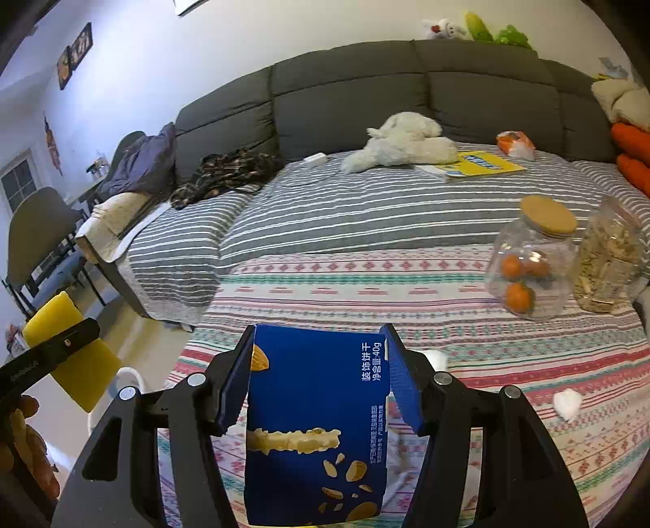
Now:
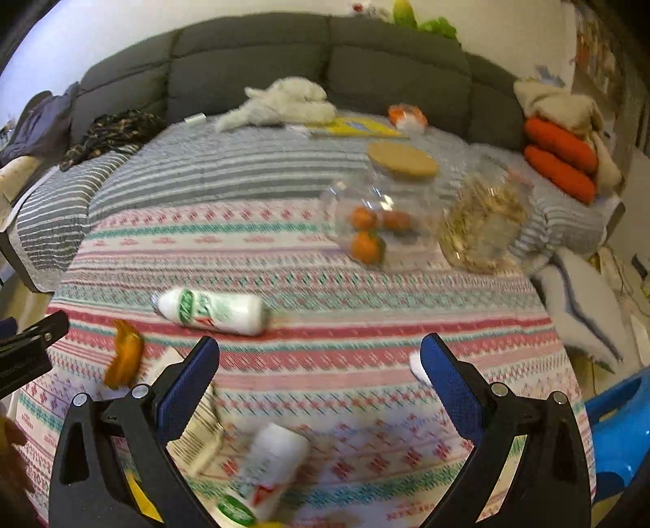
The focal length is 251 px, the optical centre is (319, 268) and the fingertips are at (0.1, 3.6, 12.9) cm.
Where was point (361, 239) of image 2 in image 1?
[515, 290]
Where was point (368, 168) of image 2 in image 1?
[520, 222]
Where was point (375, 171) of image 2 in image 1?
[528, 227]
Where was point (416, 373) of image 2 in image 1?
[557, 410]
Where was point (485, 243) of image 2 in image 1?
[608, 286]
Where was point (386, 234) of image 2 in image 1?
[530, 282]
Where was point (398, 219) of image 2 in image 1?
[542, 267]
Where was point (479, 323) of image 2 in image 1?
[601, 361]
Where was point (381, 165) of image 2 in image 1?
[535, 223]
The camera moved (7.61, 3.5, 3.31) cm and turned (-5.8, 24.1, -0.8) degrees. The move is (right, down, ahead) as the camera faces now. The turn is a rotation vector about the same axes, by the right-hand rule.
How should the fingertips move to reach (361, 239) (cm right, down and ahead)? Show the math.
Same point in image 1: (515, 290)
Lens distortion: too large to triangulate
Estimated depth ≈ 28.8 cm
Right of the camera ≈ 4.8 cm
Down from the camera ≈ -3.5 cm
Offset = (right, down, depth) − fingertips = (4.8, -3.5, 28.8) − (0.1, 3.6, 12.9) = (4.7, -7.1, 15.9) cm
If I closed now, would that point be between the fingertips? no
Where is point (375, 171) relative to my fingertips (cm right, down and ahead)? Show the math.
Same point in image 1: (528, 227)
Lens distortion: large, but it mostly cancels out here
Corrected for the turn = (528, 227) rotated by (5.8, -24.1, 0.8) degrees = (392, 213)
Shift in y = 213 − 171 = 42 px
Pixels from centre = 213 − 268 = -55 px
Depth = (focal length × move down − pixels from centre × move ahead) ÷ shift = (251 × 3.5 − (-55) × 3.31) ÷ 42 = (878.5 − (-182.05)) ÷ 42 = 1060.55 ÷ 42 = 25.3 cm
Right of the camera ≈ 6.0 cm
Down from the camera ≈ -10.6 cm
Offset = (right, down, depth) − fingertips = (6.0, -10.6, 25.3) − (0.1, 3.6, 12.9) = (5.9, -14.2, 12.4) cm
If I closed now, would that point be between the fingertips? no
